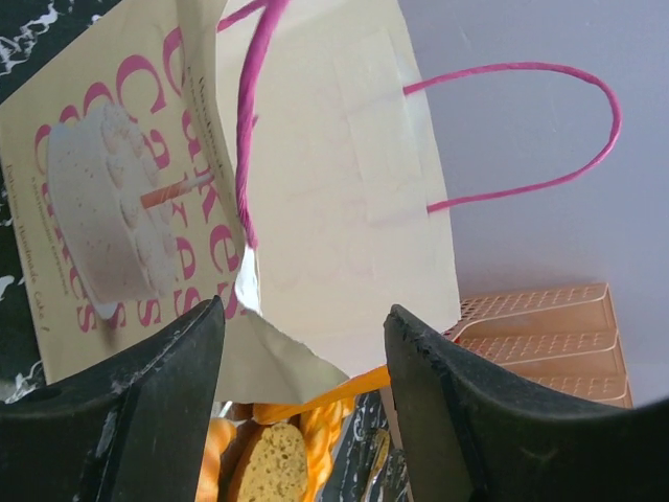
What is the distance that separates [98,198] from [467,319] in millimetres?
651

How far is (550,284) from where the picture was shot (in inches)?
30.76

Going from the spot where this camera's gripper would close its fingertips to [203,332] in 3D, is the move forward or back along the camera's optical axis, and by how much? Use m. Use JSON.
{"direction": "back", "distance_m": 0.019}

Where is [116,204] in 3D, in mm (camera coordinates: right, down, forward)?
(-120, -25, 241)

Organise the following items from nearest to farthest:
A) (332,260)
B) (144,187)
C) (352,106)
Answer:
(144,187) → (352,106) → (332,260)

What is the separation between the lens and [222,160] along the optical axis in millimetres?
185

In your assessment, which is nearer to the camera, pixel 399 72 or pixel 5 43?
pixel 399 72

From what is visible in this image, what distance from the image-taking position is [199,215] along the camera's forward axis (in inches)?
8.21

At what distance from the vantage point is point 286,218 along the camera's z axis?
325mm

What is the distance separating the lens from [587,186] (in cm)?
58.6

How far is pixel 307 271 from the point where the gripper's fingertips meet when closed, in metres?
0.173

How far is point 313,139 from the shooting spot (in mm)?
301

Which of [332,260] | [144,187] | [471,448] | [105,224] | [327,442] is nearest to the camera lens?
[471,448]

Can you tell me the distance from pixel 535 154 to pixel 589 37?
150 millimetres

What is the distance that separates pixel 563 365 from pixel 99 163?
2.654 ft

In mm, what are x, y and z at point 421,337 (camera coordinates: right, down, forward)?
(22, 22, 114)

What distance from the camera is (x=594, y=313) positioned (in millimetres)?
758

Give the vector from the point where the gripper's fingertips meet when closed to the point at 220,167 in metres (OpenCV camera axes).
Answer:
(-0.037, -0.055, 0.039)

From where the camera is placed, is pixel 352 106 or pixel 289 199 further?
pixel 289 199

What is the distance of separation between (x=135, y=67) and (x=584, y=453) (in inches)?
9.16

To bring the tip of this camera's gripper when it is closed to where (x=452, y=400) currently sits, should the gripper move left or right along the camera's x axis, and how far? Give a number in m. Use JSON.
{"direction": "right", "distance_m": 0.033}

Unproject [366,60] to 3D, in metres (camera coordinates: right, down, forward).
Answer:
(0.019, -0.113, 0.270)

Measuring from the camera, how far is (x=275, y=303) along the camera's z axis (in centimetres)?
33.6

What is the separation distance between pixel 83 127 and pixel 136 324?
11.5 cm

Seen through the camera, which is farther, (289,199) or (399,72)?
(289,199)

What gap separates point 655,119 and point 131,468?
0.587 metres

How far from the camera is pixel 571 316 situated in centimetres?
77.8
